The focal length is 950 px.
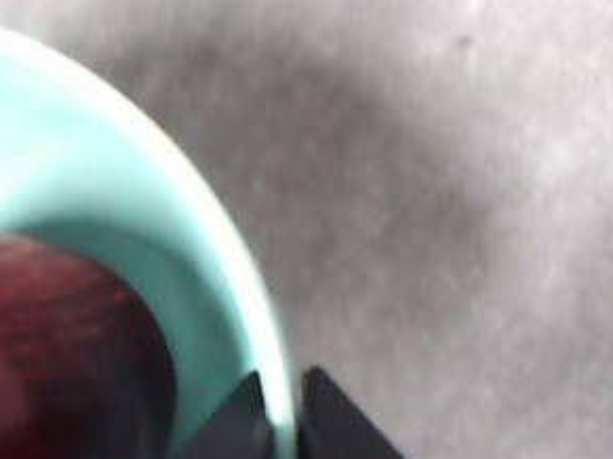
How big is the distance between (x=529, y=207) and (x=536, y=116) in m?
0.016

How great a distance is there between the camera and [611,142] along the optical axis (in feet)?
0.520

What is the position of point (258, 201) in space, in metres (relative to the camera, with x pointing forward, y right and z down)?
(0.173, -0.009, -0.005)

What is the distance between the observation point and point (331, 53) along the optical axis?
0.172 metres

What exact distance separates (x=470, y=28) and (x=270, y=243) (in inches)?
2.05

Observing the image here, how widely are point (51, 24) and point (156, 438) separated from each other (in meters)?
0.090

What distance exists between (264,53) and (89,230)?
0.047 metres

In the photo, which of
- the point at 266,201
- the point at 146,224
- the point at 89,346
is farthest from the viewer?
the point at 266,201

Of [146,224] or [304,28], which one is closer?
[146,224]

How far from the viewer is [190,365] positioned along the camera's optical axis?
0.515ft

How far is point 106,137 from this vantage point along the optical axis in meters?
0.139

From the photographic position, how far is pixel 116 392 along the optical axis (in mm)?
128

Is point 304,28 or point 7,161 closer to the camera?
point 7,161

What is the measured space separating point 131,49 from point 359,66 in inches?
1.79

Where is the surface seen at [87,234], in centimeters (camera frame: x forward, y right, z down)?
(15.9, -3.7, 0.1)

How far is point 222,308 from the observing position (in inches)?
5.71

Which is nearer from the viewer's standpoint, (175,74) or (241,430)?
(241,430)

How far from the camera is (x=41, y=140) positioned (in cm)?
14.8

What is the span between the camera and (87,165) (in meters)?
0.149

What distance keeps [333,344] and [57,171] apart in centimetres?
5.6

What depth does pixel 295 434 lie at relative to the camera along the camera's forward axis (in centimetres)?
10.7

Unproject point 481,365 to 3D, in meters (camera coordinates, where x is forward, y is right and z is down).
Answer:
(0.161, 0.029, 0.023)

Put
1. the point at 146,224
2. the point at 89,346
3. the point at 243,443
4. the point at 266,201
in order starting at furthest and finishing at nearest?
the point at 266,201, the point at 146,224, the point at 89,346, the point at 243,443
